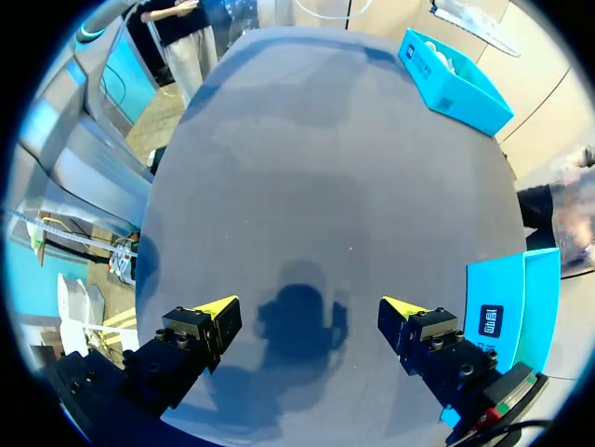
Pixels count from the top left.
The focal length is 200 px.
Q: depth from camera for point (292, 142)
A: Its depth is about 33.5 cm.
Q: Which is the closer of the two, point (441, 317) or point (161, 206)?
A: Pretty sure it's point (441, 317).
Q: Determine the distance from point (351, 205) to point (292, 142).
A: Approximately 16.0 cm.
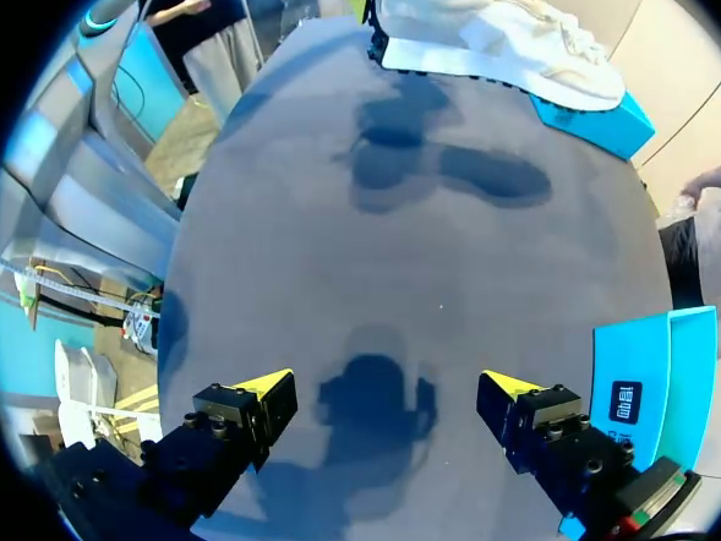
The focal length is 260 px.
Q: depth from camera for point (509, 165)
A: Its depth is about 33.2 cm.
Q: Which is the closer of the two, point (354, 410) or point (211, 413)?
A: Pretty sure it's point (211, 413).
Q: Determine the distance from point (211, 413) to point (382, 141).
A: Approximately 38.7 cm.
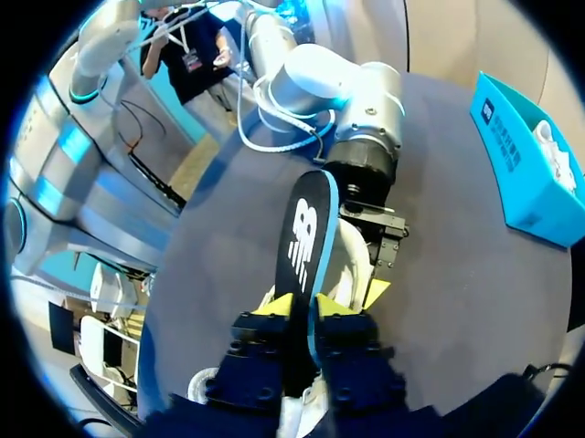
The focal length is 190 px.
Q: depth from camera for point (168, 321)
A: Its depth is about 26.4 cm.
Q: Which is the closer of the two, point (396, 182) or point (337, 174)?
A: Pretty sure it's point (337, 174).
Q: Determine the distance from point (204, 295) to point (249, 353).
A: Approximately 26.0 cm.
